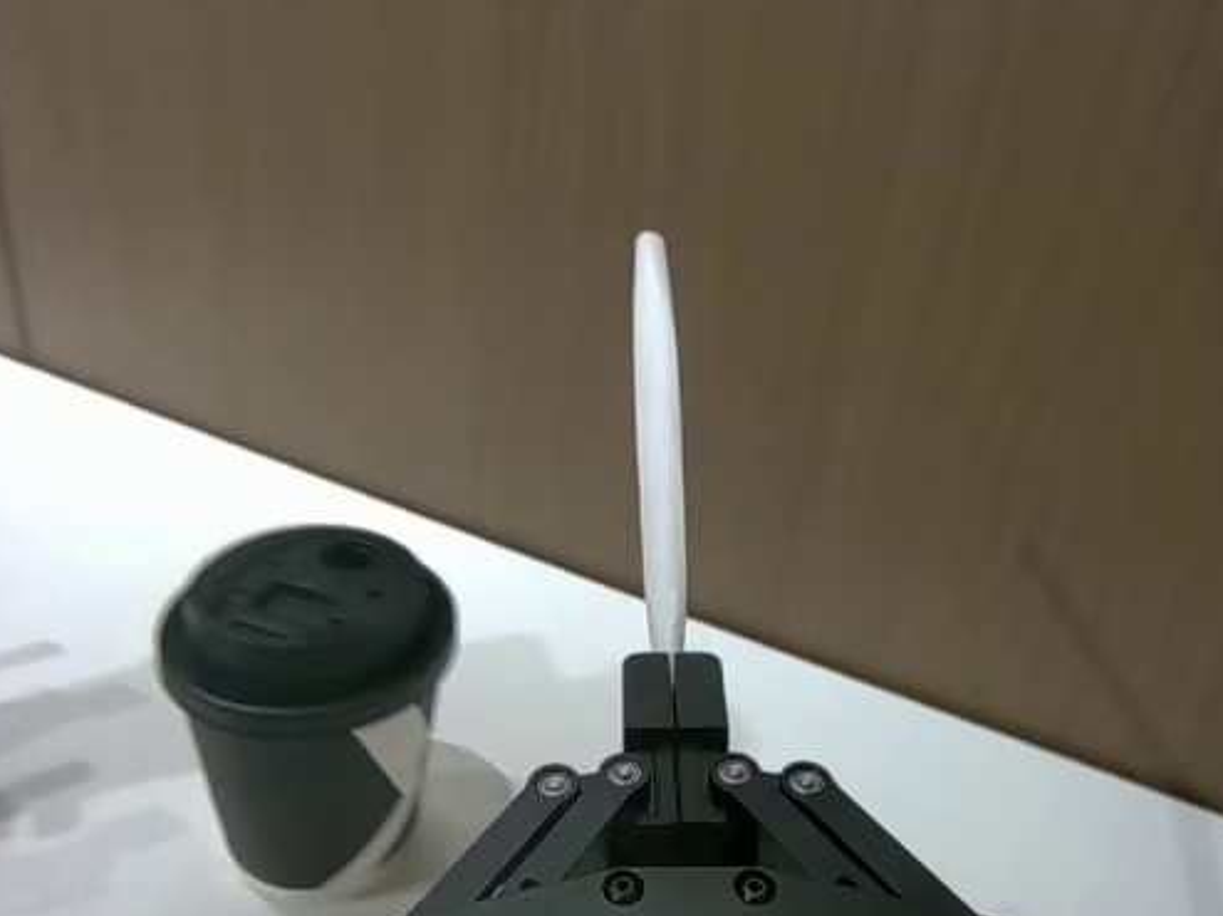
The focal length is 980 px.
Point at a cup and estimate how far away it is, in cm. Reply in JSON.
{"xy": [310, 639], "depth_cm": 28.1}
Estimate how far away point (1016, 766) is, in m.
0.412
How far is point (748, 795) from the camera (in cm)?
14.2
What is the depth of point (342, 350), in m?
0.536
